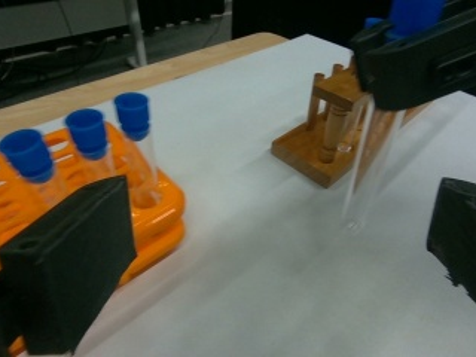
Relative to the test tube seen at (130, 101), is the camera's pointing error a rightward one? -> yes
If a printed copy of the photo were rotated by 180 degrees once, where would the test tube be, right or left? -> right
